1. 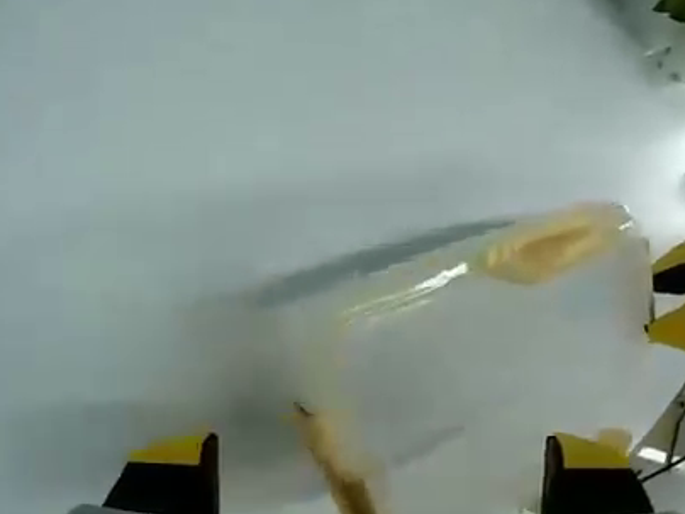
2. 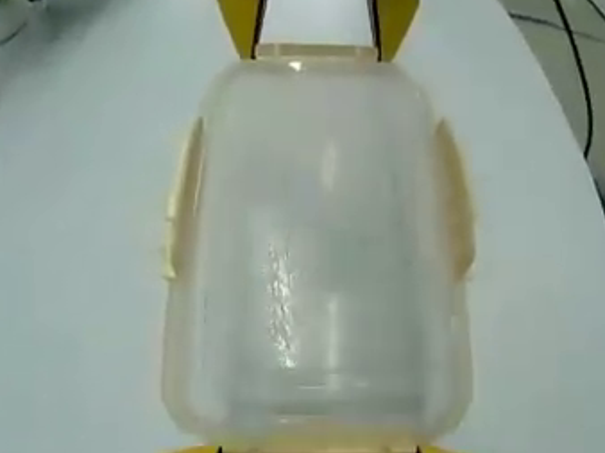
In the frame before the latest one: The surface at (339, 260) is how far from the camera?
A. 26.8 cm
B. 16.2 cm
B. 16.2 cm
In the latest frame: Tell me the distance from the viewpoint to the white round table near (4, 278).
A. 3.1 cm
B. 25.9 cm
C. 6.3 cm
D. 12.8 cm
B. 25.9 cm
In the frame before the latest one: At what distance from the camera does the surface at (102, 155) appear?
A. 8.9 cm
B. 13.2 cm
B. 13.2 cm
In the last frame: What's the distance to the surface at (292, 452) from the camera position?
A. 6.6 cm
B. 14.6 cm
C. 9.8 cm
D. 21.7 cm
C. 9.8 cm
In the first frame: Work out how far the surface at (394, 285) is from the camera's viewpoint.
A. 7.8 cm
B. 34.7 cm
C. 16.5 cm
C. 16.5 cm
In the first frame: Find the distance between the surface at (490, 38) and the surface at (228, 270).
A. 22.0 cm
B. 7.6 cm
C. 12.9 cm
A. 22.0 cm
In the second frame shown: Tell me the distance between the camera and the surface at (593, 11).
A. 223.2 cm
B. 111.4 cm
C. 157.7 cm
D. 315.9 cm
C. 157.7 cm
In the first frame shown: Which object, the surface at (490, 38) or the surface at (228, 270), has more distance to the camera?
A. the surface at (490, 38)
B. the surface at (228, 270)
A. the surface at (490, 38)
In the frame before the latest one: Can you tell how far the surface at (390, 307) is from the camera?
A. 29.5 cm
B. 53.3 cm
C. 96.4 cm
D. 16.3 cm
D. 16.3 cm
